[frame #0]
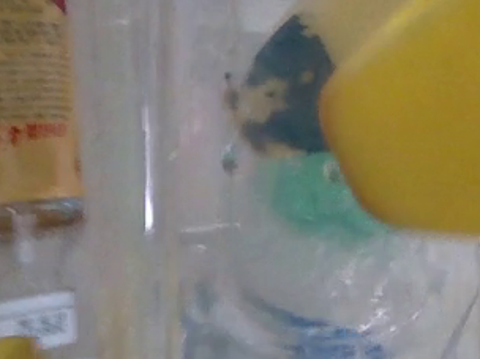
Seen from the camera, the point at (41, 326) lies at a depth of 0.211 m.
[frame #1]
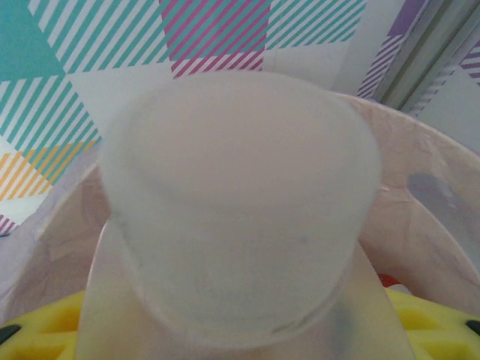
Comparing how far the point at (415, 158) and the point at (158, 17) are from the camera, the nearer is the point at (415, 158).
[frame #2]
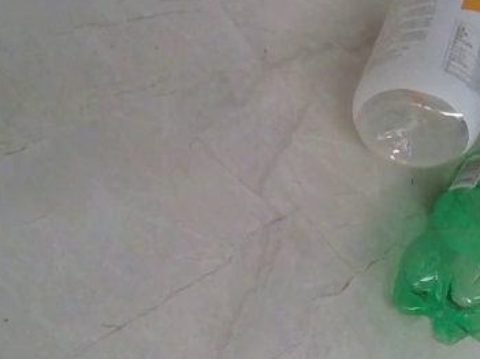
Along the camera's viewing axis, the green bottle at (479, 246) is 0.266 m out.
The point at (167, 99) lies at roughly 0.247 m from the camera.
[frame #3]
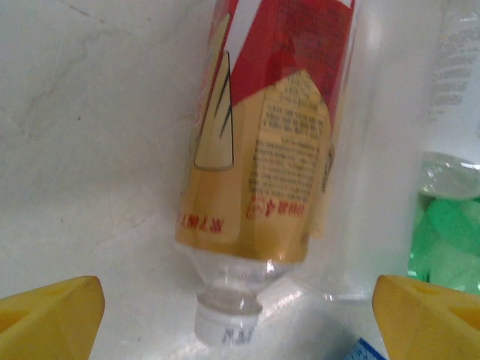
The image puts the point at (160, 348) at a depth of 0.164 m.
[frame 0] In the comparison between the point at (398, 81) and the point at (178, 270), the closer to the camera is the point at (398, 81).
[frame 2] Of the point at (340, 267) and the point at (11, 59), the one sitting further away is the point at (340, 267).
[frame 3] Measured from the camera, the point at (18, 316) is 0.069 m away.
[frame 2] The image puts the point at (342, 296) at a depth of 0.279 m.
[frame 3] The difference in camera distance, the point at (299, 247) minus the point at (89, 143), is -0.027 m.
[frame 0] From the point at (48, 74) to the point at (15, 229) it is 0.073 m.
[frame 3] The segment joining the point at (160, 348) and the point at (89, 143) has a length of 0.119 m.
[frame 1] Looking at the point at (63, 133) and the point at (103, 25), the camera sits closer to the point at (103, 25).
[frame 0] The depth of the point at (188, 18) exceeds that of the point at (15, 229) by 0.070 m.
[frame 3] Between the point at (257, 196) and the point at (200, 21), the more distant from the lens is the point at (200, 21).
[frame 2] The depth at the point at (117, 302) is 0.215 m.
